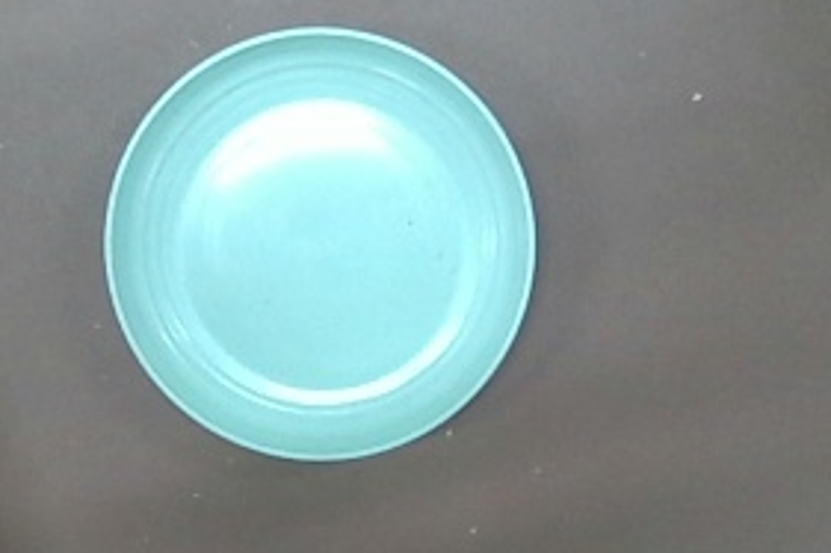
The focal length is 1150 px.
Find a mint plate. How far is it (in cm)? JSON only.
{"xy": [320, 243], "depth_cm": 54.6}
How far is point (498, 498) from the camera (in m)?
0.572
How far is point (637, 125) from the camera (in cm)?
54.0
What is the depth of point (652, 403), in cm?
56.2
